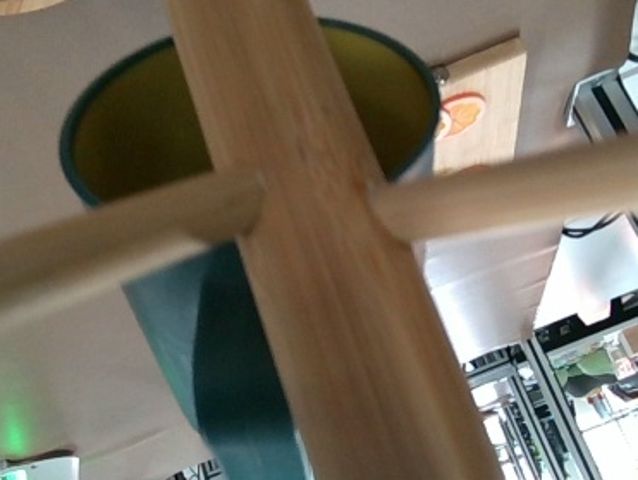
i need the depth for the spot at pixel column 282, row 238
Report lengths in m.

0.093 m

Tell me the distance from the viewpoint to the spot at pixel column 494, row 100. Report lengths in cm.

55.9 cm

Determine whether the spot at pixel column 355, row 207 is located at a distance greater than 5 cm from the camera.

yep

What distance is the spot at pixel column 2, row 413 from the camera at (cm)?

90.0 cm

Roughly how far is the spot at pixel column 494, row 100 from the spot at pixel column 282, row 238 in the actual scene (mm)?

503 mm

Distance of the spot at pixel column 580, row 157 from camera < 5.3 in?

yep

